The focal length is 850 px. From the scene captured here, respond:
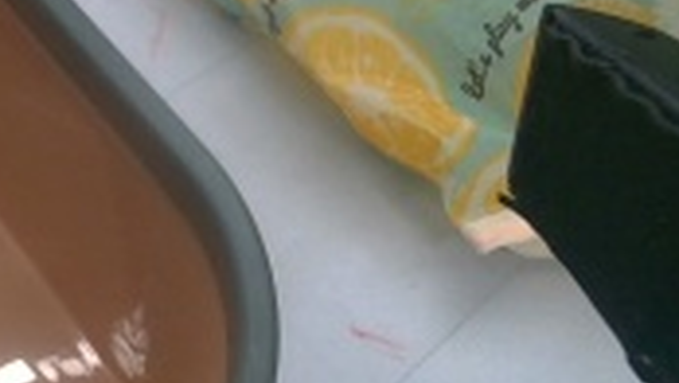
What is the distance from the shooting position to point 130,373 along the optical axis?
0.592ft

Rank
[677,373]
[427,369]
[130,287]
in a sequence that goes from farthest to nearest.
1. [427,369]
2. [130,287]
3. [677,373]

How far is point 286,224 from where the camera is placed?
21.4 cm

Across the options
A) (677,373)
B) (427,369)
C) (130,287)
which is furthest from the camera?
(427,369)

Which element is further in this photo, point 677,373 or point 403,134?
point 403,134

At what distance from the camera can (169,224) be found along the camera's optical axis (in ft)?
0.40

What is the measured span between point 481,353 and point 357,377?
0.03 metres

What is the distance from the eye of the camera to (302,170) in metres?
0.22

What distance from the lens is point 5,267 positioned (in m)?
0.19

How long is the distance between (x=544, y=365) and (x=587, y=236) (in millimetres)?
120

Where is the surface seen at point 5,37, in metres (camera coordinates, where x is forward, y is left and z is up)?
(0.137, 0.057, 0.026)

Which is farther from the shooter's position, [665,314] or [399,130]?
[399,130]

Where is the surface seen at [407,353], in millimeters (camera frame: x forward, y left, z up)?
(206, -14, -37)

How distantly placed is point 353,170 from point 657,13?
0.08 metres

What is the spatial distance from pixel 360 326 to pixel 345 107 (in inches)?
2.06

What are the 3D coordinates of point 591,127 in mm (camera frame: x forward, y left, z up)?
(98, -26, 7)

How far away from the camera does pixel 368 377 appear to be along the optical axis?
7.91 inches

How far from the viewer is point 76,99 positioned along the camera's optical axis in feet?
0.42

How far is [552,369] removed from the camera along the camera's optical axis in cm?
21.4

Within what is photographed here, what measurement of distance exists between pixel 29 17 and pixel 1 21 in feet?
0.04

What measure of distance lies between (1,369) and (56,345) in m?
0.01

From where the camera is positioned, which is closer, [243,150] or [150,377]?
[150,377]

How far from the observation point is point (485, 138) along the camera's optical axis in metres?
0.21
